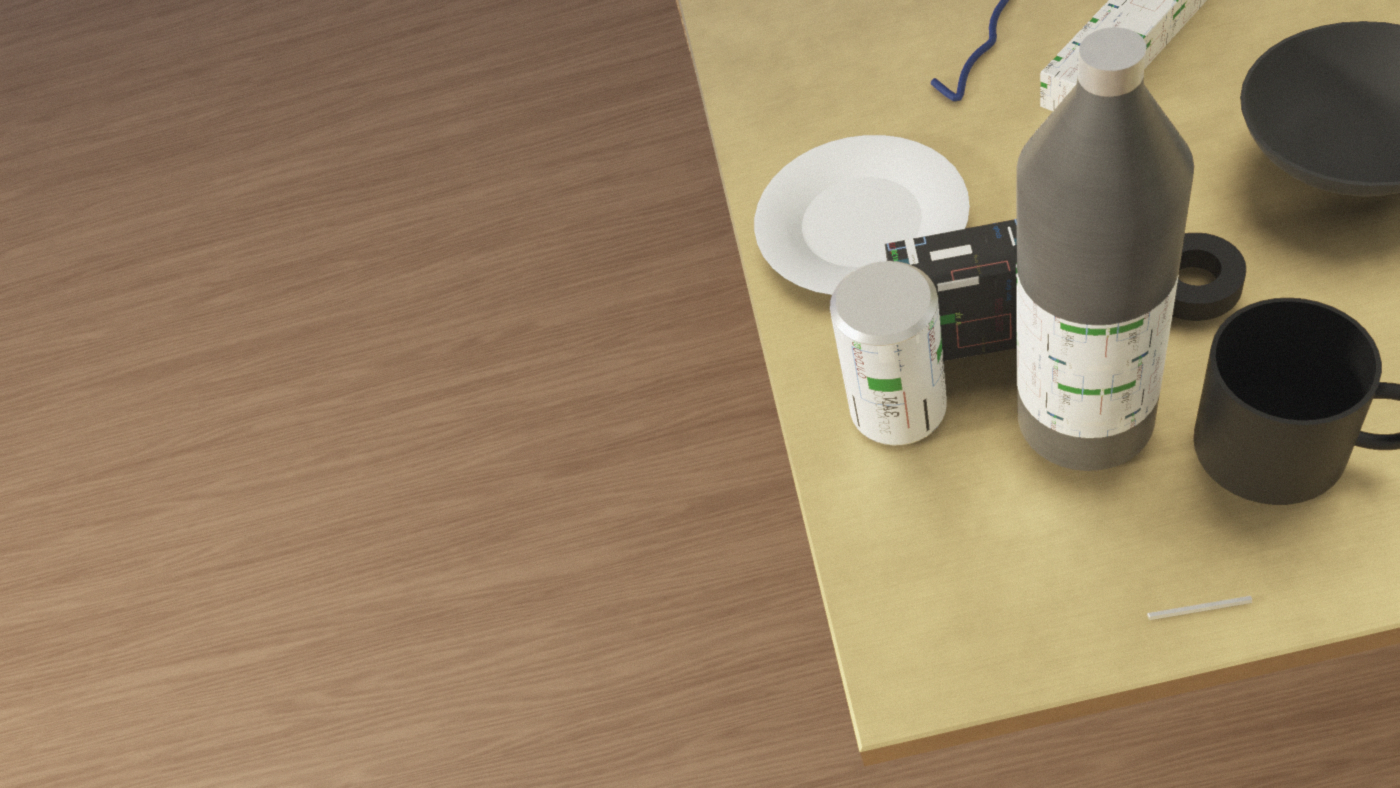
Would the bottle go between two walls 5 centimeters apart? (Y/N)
N
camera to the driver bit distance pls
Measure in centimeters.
about 74.3 centimeters
